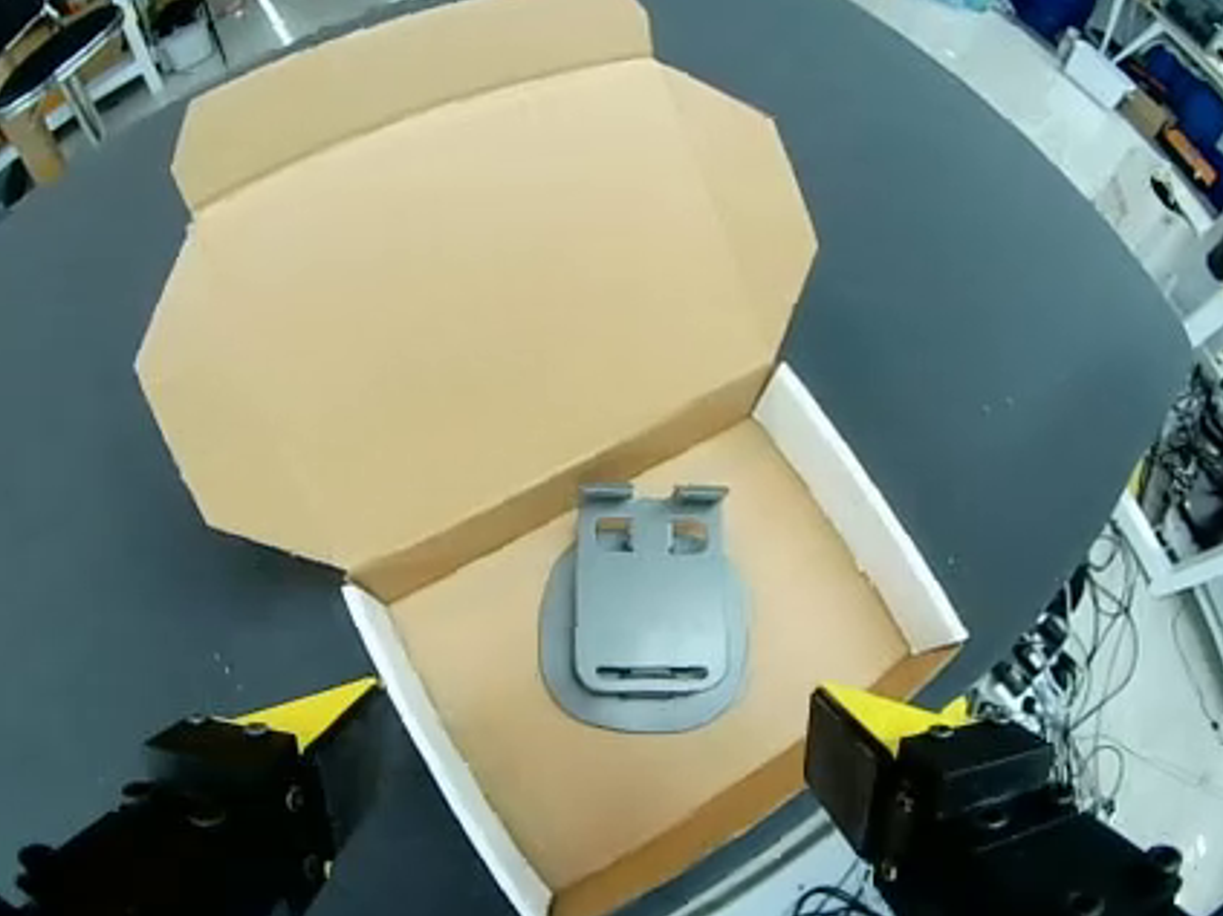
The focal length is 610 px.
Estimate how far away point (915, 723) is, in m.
0.074
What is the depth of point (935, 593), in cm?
20.6
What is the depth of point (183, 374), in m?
0.173
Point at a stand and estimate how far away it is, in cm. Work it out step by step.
Pixel: (649, 622)
Edge pixels: (643, 495), (643, 732)
Size in pixels = 732 − 495 = 237 px
Real size ≈ 9.3 cm
Distance from the camera = focal length × real size / size in pixels = 610 × 9.3 / 237 = 23.9 cm
